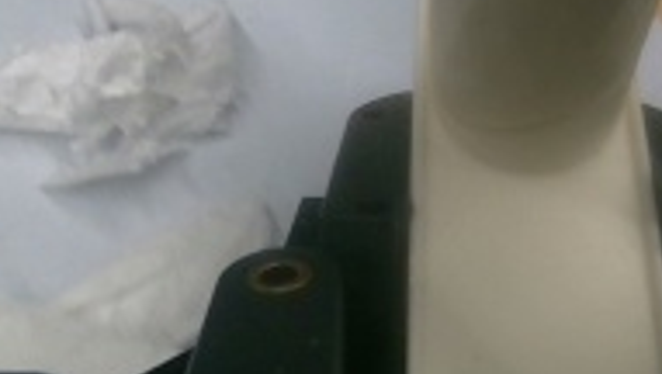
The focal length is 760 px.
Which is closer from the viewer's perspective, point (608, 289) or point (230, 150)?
point (608, 289)

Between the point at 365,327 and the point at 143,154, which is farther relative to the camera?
the point at 143,154

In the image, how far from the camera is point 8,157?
186 mm

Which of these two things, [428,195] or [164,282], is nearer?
[428,195]

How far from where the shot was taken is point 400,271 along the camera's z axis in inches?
3.17

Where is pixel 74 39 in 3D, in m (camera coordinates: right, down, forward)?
(-0.065, -0.039, 0.205)

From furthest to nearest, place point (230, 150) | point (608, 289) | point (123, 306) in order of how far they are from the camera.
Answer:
point (230, 150) → point (123, 306) → point (608, 289)

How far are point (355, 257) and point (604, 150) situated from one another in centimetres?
3.4

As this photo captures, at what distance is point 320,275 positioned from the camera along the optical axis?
7.4 cm

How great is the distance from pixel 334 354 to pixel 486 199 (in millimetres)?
32

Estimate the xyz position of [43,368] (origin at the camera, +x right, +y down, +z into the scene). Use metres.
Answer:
(-0.056, 0.036, 0.163)

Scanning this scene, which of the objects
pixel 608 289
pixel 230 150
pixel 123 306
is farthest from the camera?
pixel 230 150

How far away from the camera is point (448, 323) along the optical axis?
0.261 feet

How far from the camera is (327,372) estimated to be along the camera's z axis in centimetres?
6.2

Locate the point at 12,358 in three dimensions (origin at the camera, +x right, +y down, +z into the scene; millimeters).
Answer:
(-62, 34, 163)

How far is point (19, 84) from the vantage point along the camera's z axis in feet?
0.643

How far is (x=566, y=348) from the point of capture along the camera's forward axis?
0.249 feet

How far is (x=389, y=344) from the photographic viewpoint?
0.080 meters

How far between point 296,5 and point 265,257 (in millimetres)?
156

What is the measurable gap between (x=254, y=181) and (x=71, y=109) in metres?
0.048

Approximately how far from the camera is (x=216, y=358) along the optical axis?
6.5 cm

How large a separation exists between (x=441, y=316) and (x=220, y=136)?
0.410 ft

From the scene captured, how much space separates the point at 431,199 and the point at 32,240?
0.381 feet
